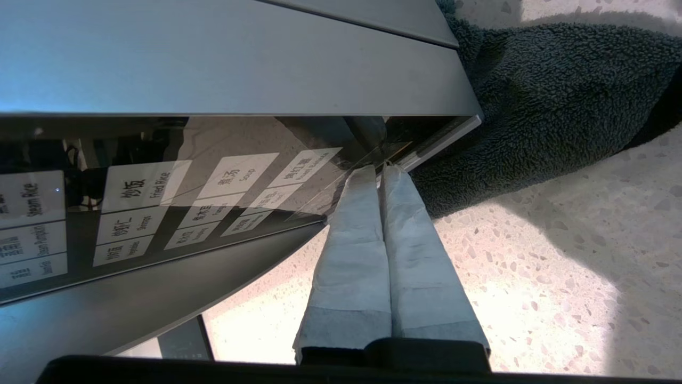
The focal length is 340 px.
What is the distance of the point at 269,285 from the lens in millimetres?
311

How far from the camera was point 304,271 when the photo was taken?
0.27 meters

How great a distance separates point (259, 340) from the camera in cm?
34.1
